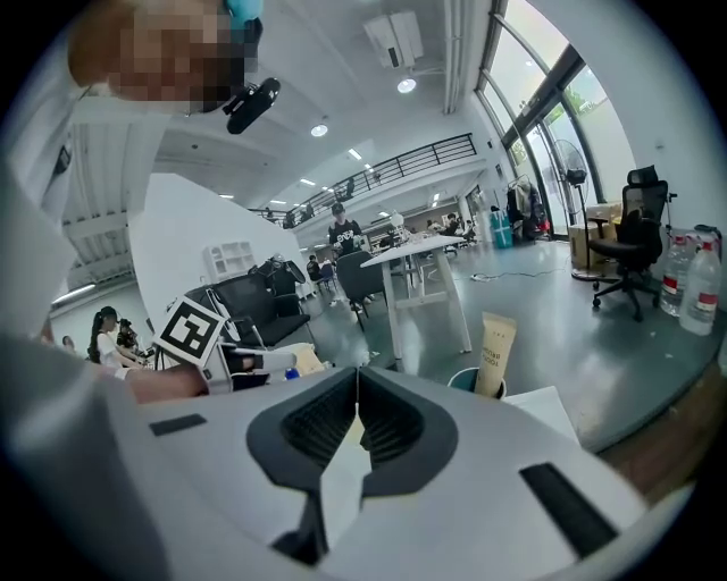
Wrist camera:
Input: Can you see the beige tube?
Output: Yep
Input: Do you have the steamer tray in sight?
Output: Nope
Input: Is the surface at (231, 316) more remote from the camera than the surface at (242, 268)?
Output: Nope
